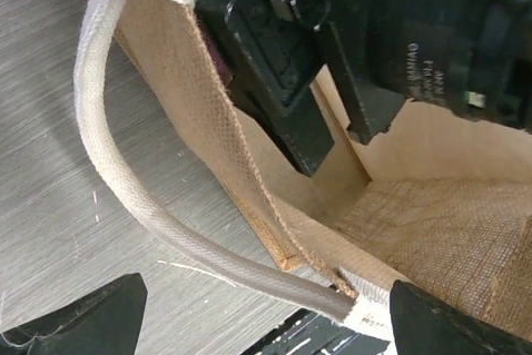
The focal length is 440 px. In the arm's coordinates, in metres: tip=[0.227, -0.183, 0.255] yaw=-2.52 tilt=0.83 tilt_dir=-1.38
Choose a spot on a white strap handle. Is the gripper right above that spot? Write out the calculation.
White strap handle: pixel (140, 189)
Going straight down, the gripper lands at: (184, 236)
Gap right in the picture ≈ -0.022 m
Gap up in the picture ≈ 0.027 m
Picture right, in the arm's axes = (cos(yaw), sin(yaw)) = (cos(-2.52), sin(-2.52)) = (-0.813, -0.582)
Picture up, in the arm's axes = (-sin(yaw), cos(yaw)) = (0.582, -0.813)
Move = gap right × picture right + gap up × picture up = -0.022 × (-0.813, -0.582) + 0.027 × (0.582, -0.813) = (0.034, -0.009) m
New position = tip + move = (0.227, -0.183) + (0.034, -0.009) = (0.261, -0.192) m
Length of the move = √(0.034² + (-0.009)²) = 0.035 m
Lined up (within 0.02 m)? 0.035 ≥ 0.02, so no
